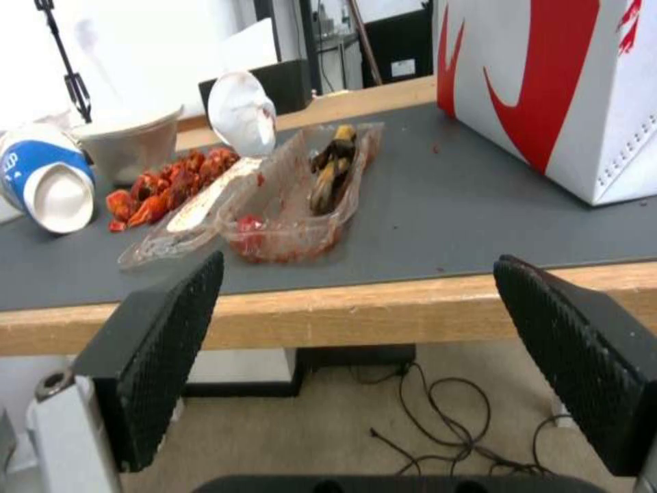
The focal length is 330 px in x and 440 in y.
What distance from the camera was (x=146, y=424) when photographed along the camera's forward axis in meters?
0.073

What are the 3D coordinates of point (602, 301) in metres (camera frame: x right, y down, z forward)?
(0.070, 0.011, 0.083)

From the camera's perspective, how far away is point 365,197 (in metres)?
0.282

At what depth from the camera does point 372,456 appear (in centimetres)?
96.6

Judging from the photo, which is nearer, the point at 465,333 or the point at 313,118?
the point at 465,333

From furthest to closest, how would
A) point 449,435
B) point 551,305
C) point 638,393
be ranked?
point 449,435
point 551,305
point 638,393

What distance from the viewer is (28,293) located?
0.270m

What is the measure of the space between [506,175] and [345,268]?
0.147 metres

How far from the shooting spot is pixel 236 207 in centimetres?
25.7

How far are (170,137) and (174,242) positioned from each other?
0.241 metres

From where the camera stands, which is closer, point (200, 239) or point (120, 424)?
point (120, 424)

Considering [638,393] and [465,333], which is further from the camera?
[465,333]

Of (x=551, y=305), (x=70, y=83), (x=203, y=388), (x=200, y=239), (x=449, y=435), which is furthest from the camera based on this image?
(x=203, y=388)

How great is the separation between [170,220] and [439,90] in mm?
345

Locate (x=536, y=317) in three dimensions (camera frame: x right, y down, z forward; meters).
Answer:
(0.060, 0.015, 0.094)

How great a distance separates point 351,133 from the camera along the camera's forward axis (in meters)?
0.330

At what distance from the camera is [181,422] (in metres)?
1.185

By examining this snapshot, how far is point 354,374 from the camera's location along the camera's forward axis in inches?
47.16

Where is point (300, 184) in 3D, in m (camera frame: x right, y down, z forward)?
(-0.028, -0.046, 0.328)

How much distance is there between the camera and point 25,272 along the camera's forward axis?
30.4cm

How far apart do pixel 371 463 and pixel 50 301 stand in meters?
0.890

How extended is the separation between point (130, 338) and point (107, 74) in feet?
3.417

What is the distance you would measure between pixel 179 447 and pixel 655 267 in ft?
4.150
